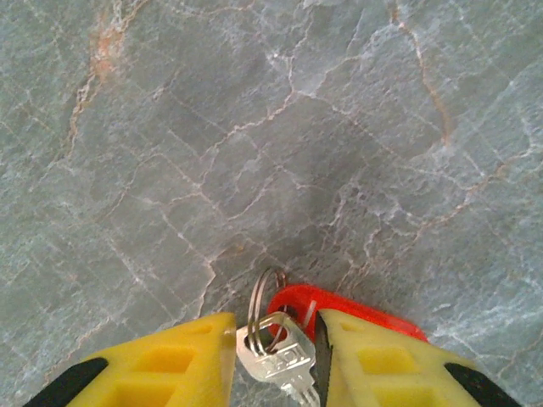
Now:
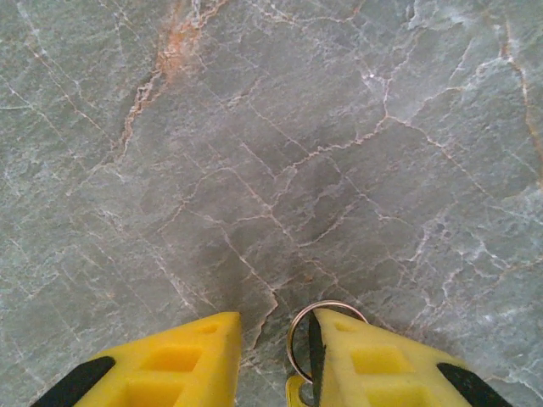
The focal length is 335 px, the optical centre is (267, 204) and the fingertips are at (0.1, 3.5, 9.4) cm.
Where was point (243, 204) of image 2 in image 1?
[175, 185]
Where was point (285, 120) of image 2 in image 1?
[203, 105]
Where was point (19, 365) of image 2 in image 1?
[6, 344]
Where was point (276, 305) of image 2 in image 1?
[214, 276]
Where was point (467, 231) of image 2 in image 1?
[381, 193]
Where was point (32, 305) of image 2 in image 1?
[11, 290]
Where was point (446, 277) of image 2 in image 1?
[366, 238]
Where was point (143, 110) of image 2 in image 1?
[84, 110]
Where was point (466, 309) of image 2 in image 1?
[388, 267]
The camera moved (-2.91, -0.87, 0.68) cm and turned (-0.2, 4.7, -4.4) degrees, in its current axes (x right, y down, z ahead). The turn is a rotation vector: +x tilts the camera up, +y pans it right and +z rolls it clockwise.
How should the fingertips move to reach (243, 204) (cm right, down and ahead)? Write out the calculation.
Same point in image 1: (175, 185)
Lens distortion: small
Corrected for the turn = (175, 185) rotated by (0.2, -4.7, 4.4) degrees = (147, 175)
Shift in x = 147 - 243 = -96 px
Pixels from centre = 147 - 267 = -120 px
Depth = (focal length · move right - pixels from centre · move ahead) / shift = (335 · (-2.91) - (-120) · 0.68) / (-96) = (-974.85 - (-81.6)) / (-96) = -893.25 / (-96) = 9.3 cm
Right of the camera = (x - centre x) · depth / focal length = (243 - 267) · 9.3 / 335 = -0.7 cm
Down from the camera = (y - centre y) · depth / focal length = (204 - 204) · 9.3 / 335 = 0.0 cm
Offset = (right, down, depth) - fingertips = (-0.7, 0.0, 9.3) - (0.1, 3.5, 9.4) = (-0.8, -3.5, -0.1) cm
Would closing now pinch that exact spot? no
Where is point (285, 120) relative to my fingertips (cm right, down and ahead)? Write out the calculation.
Same point in image 1: (203, 105)
Lens distortion: small
Corrected for the turn = (203, 105) rotated by (0.2, -4.7, 4.4) degrees = (182, 96)
Shift in x = 182 - 285 = -103 px
Pixels from centre = 182 - 267 = -85 px
Depth = (focal length · move right - pixels from centre · move ahead) / shift = (335 · (-2.91) - (-85) · 0.68) / (-103) = (-974.85 - (-57.8)) / (-103) = -917.05 / (-103) = 8.9 cm
Right of the camera = (x - centre x) · depth / focal length = (285 - 267) · 8.9 / 335 = 0.5 cm
Down from the camera = (y - centre y) · depth / focal length = (120 - 204) · 8.9 / 335 = -2.2 cm
Offset = (right, down, depth) - fingertips = (0.5, -2.2, 8.9) - (0.1, 3.5, 9.4) = (0.4, -5.7, -0.5) cm
Would closing now pinch that exact spot? no
